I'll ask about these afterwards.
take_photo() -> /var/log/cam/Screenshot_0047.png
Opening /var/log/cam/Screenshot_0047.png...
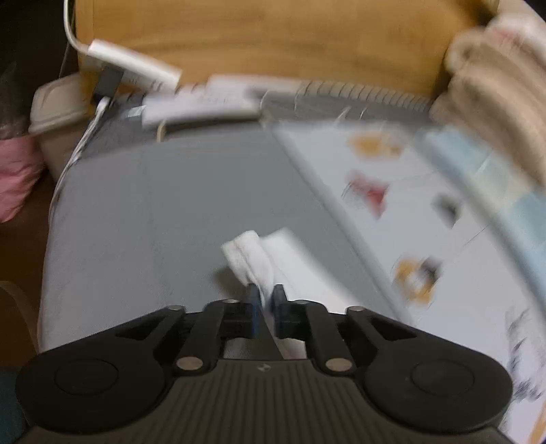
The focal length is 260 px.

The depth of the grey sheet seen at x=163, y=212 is 232 millimeters.
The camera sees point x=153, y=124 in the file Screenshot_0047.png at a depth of 323 millimeters.
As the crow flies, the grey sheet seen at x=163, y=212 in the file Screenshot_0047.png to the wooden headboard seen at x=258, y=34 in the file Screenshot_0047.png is 405 millimeters.
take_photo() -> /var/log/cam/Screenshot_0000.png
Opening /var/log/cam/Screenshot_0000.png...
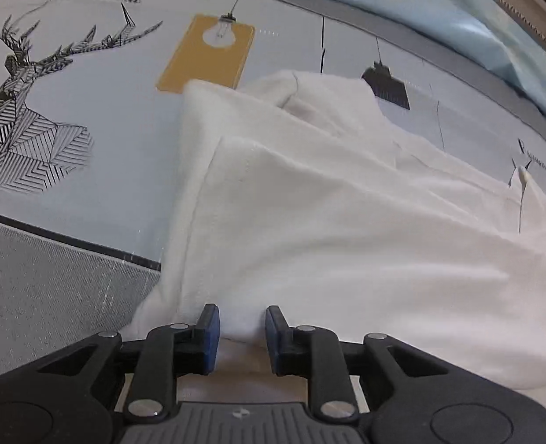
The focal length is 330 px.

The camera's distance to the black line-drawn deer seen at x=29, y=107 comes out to 187 millimeters.
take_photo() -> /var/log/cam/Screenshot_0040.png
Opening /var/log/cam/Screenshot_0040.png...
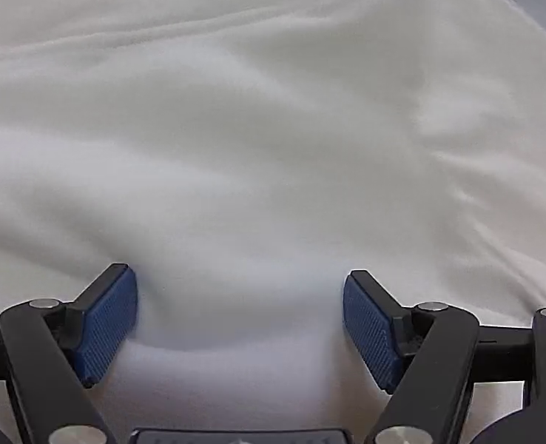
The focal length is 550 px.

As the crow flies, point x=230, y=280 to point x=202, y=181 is 29 millimeters.
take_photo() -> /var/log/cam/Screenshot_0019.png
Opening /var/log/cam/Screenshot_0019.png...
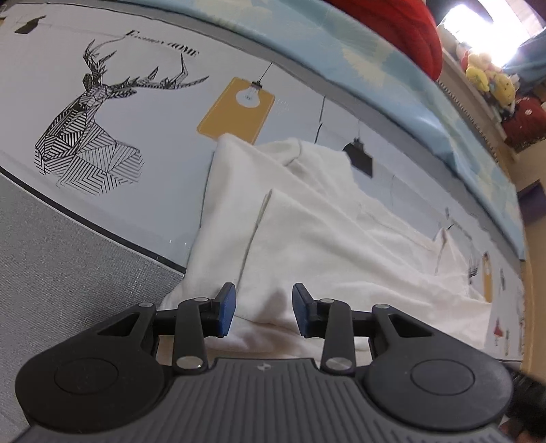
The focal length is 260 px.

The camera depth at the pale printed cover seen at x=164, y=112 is 222 millimeters.
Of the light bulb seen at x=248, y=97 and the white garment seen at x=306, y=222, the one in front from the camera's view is the white garment.
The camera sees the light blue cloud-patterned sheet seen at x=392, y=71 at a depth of 447 millimeters.
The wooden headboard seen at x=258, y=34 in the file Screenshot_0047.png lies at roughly 390 millimeters from the camera.
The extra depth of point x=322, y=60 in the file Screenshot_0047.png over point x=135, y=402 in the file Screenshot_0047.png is 428 millimeters.
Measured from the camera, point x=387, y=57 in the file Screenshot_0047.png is 497 millimeters away.
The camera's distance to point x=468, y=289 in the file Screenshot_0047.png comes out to 229 millimeters.
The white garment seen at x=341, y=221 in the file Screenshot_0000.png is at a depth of 173 millimeters.
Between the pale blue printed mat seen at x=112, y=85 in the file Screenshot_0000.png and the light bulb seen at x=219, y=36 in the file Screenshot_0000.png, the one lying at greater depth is the light bulb.
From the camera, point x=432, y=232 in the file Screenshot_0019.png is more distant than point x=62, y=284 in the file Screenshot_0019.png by 205 millimeters.
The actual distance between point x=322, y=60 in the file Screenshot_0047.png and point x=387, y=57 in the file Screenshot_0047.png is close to 205 millimeters.
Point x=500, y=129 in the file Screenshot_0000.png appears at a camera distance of 341 millimeters.
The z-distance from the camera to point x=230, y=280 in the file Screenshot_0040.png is 155 millimeters.
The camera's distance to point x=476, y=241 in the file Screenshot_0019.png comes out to 425 millimeters.
